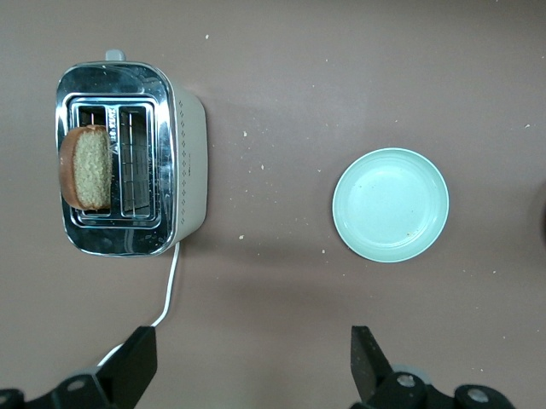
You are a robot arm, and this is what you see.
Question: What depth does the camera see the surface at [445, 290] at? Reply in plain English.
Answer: The distance from the camera to the surface at [445, 290] is 59.9 centimeters.

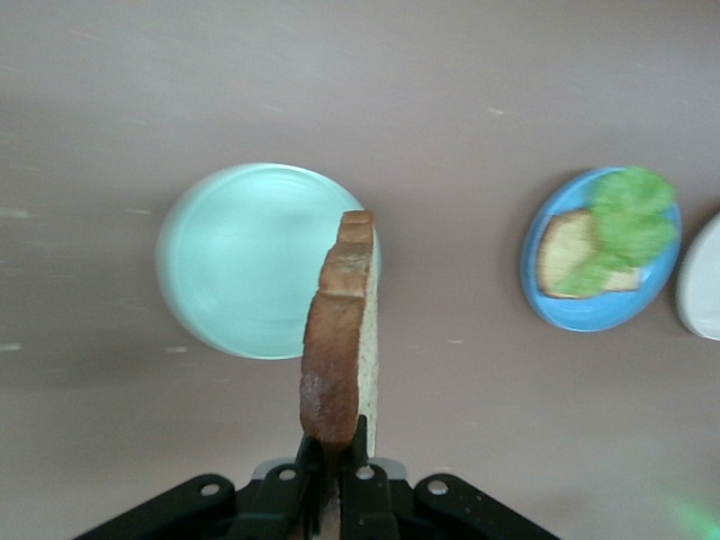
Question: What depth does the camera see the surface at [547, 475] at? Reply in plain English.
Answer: The distance from the camera to the surface at [547, 475] is 62.6 centimeters.

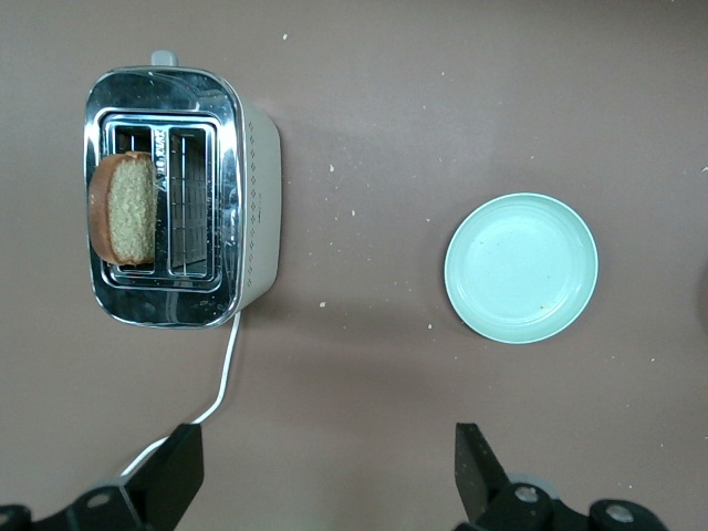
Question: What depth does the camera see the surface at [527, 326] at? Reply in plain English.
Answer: The distance from the camera to the surface at [527, 326] is 57.6 centimeters.

